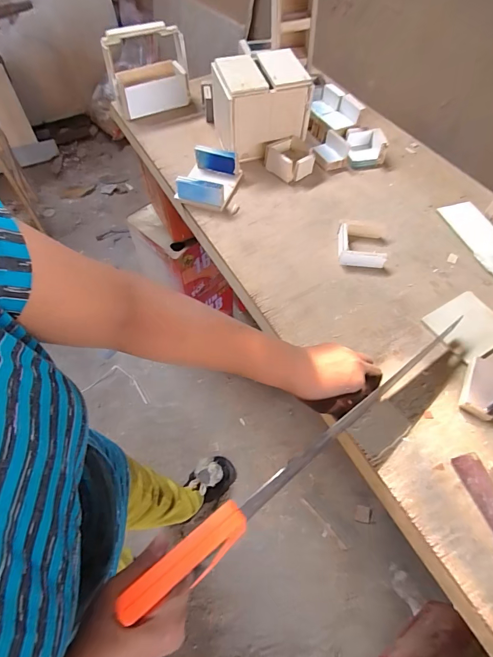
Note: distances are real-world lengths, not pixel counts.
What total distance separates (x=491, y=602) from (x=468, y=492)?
0.339 ft

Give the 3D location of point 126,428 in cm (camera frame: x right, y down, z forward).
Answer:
(-41.9, 35.1, 122.7)

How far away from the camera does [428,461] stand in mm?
435

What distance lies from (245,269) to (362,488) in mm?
867

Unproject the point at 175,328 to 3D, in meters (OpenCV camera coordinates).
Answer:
(-0.073, 0.000, 0.360)

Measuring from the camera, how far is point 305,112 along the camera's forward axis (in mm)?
698

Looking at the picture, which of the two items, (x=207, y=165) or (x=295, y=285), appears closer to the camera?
(x=295, y=285)

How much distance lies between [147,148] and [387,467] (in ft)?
2.46

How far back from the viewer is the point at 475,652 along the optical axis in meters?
0.65

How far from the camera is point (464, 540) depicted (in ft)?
1.28

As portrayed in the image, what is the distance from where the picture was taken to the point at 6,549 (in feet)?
0.72

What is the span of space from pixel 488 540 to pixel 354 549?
0.78m

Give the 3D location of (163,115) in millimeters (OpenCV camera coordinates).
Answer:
(-191, -487, 822)

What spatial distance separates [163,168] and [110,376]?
81.9cm

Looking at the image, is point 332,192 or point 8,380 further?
point 332,192

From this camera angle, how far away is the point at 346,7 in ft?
3.24

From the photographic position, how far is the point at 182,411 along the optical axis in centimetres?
127.1

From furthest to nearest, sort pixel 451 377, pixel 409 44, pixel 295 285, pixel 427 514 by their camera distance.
pixel 409 44 > pixel 295 285 > pixel 451 377 > pixel 427 514

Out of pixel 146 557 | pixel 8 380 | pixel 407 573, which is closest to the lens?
pixel 8 380

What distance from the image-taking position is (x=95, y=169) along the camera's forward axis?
6.434 feet

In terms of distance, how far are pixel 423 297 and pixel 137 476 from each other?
63.6cm

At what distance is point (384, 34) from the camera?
915 mm

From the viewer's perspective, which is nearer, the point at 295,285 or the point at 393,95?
the point at 295,285
